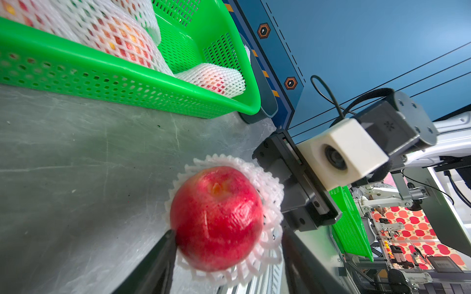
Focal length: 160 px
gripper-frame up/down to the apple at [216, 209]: 21 mm up
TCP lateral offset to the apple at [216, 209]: 7 mm to the left
